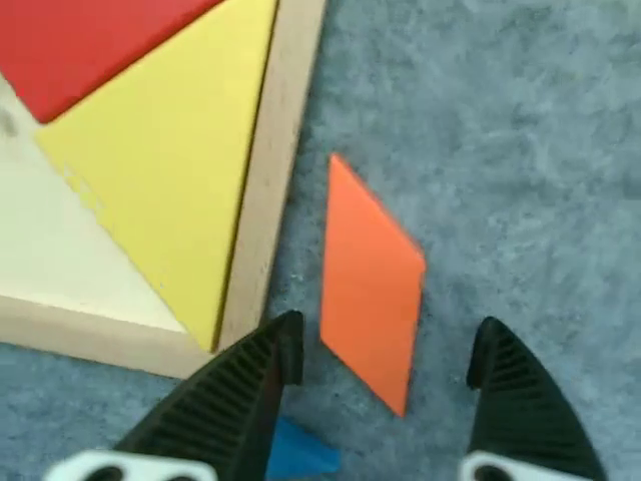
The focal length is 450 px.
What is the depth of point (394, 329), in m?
0.12
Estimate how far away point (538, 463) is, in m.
0.08
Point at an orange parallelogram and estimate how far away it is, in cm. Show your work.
Location: (371, 291)
Endpoints: (323, 282), (423, 288)
Size in pixels = √((423 - 323)² + (288 - 282)²) = 100 px
Actual size ≈ 2.5 cm
Depth = focal length · actual size / size in pixels = 450 · 2.5 / 100 = 11.2 cm
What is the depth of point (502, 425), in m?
0.08
